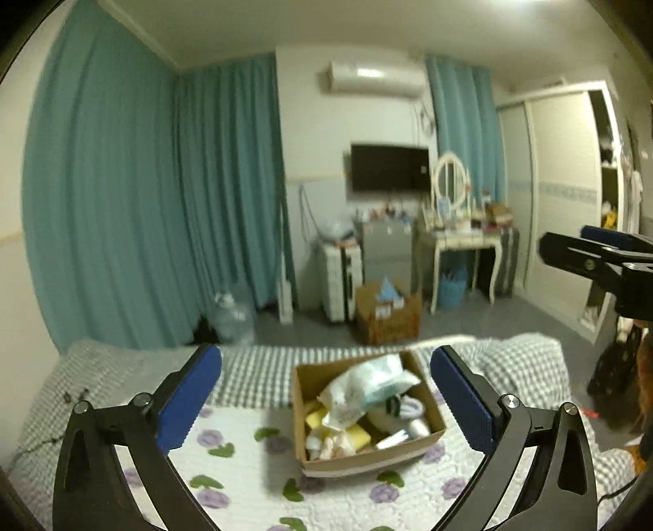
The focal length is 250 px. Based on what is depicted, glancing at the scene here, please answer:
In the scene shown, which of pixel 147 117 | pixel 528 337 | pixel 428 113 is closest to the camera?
pixel 528 337

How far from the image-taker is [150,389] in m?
0.43

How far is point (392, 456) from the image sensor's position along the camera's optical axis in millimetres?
284

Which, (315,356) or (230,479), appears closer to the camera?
(230,479)

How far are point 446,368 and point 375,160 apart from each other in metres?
2.12

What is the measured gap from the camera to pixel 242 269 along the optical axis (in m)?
2.18

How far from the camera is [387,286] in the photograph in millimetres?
1686

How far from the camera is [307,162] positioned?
1.95 m

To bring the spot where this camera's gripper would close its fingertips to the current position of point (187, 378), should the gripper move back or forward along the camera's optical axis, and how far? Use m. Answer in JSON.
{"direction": "back", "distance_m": 0.055}

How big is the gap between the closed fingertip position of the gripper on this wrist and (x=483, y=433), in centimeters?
9.1

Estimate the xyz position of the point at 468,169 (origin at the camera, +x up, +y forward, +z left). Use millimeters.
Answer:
(1013, 1980, -1387)

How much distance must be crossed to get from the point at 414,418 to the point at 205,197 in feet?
7.15

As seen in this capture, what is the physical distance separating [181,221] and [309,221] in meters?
1.11

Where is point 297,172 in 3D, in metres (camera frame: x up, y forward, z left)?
(0.859, 1.973, 0.223)

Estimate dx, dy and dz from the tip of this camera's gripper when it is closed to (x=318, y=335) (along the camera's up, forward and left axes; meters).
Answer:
(-0.427, 1.764, 0.045)

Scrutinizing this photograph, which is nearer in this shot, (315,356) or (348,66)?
(315,356)

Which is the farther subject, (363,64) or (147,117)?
(363,64)

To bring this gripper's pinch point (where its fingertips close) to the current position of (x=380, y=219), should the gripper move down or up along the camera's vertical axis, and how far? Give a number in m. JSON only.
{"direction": "up", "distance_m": 0.450}

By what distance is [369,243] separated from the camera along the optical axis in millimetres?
1806

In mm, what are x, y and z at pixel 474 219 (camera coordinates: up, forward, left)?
(506, 1958, -1371)

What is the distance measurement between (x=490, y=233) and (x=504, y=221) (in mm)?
241

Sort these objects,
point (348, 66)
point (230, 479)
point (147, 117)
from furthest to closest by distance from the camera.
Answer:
point (348, 66), point (147, 117), point (230, 479)

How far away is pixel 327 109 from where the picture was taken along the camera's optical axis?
5.950 feet

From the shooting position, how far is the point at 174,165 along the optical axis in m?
1.70

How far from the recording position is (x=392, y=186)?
2.01 meters

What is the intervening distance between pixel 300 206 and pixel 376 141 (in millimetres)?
878

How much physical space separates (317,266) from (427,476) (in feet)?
6.46
